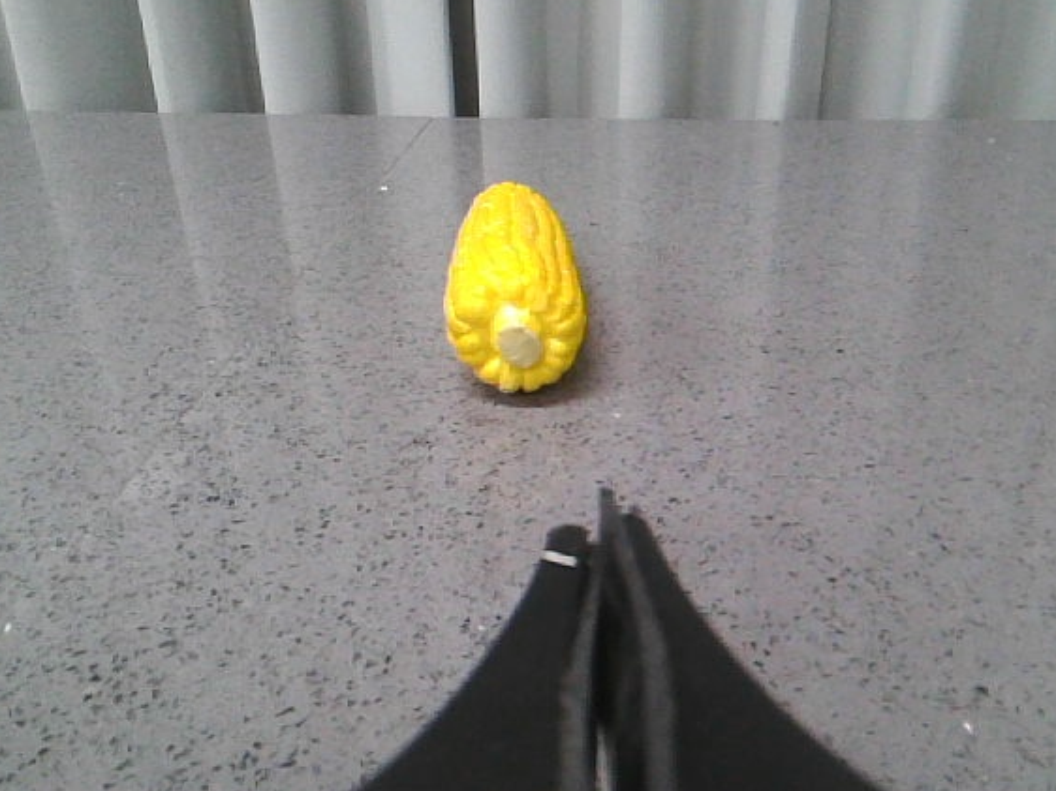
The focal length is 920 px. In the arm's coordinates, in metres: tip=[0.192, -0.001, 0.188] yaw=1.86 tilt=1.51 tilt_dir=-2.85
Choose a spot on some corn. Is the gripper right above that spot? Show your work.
Corn: pixel (513, 286)
Spot straight below the gripper: below the image
Offset right in the image ≈ -0.029 m
Offset up in the image ≈ 0.197 m
Image right, in the arm's axes = (cos(yaw), sin(yaw)) = (cos(1.86), sin(1.86)) = (-0.285, 0.958)
Image up, in the arm's axes = (-sin(yaw), cos(yaw)) = (-0.958, -0.285)
Move = offset right · image right + offset up · image up = -0.029 · (-0.285, 0.958) + 0.197 · (-0.958, -0.285) = (-0.180, -0.084) m
Goal = tip + move = (0.192, -0.001) + (-0.180, -0.084) = (0.012, -0.085) m
Length of the move = √((-0.180)² + (-0.084)²) = 0.199 m
Lined up (within 0.02 m)? 0.199 ≥ 0.02, so no
